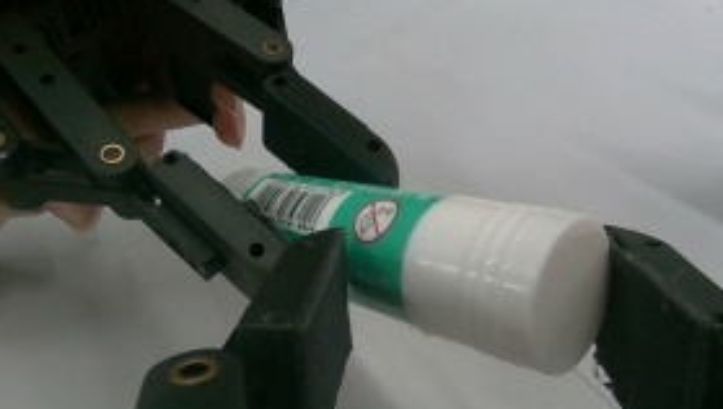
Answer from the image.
### I need to know which of point (117,280) and point (462,296) is farther from the camera.
point (117,280)

### How much distance separates the camera from the white cap at pixel (509,280) (cm)? Roughly is fine. Just the number.
8

### closest to cam between point (667,213) and point (125,286)?
point (667,213)

### How far back from the lens is point (459,402) (cm)? Roughly is fine. Just the number.
18

### If you stretched a string from point (117,280) straight to the white cap at pixel (509,280), how long would it be (cm)? Roughly is fine. Just the number.
25

### What depth would a depth sensor at the camera report for point (136,185) (cm)? Roughly is fine. Just the number.
12

### Is point (511,218) at less than 10 centimetres from the camera? (Y/N)
Y

### Point (511,218) and point (462,296): distance (cm)? Roughly is fine. Just the number.
2

